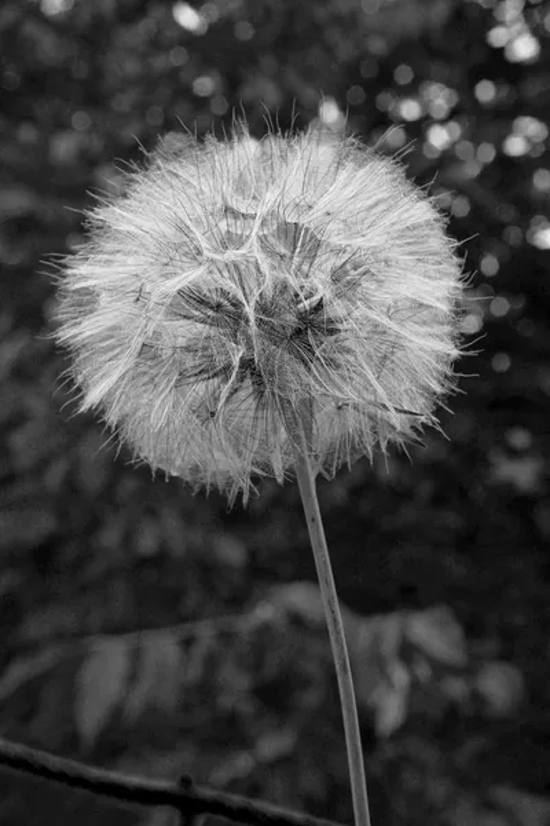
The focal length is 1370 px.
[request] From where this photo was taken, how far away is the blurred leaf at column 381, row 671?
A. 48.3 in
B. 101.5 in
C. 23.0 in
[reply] C.
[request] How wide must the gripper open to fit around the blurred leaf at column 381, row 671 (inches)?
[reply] 0.9 in
